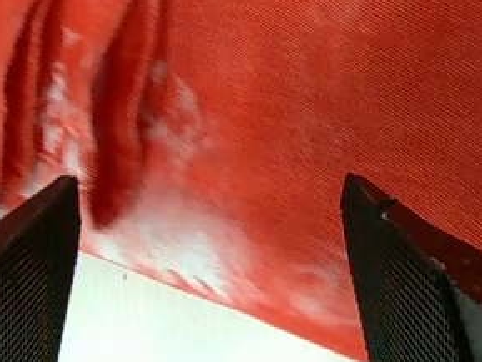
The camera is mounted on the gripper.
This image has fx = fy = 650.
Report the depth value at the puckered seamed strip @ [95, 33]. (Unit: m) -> 0.178 meters
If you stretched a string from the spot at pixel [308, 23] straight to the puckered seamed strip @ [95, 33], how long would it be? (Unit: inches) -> 2.4 inches
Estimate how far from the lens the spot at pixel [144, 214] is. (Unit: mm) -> 187 millimeters
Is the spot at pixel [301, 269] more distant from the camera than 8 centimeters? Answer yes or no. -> yes
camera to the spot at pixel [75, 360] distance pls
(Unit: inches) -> 11.5 inches
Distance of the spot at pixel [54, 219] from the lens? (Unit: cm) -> 12.8 centimeters
